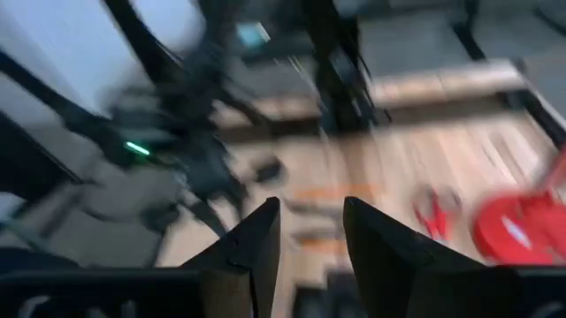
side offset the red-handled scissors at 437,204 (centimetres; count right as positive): +23
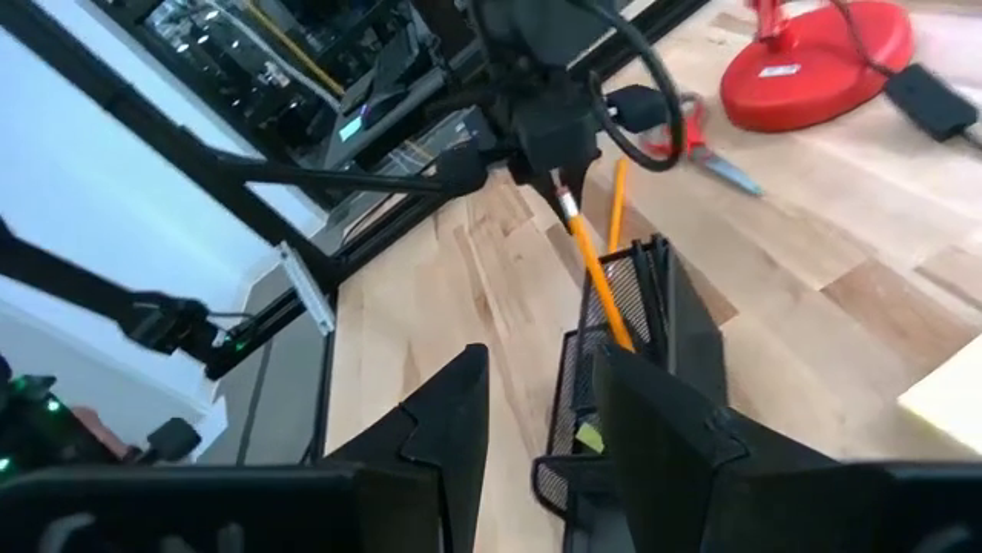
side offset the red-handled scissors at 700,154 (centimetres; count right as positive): +18
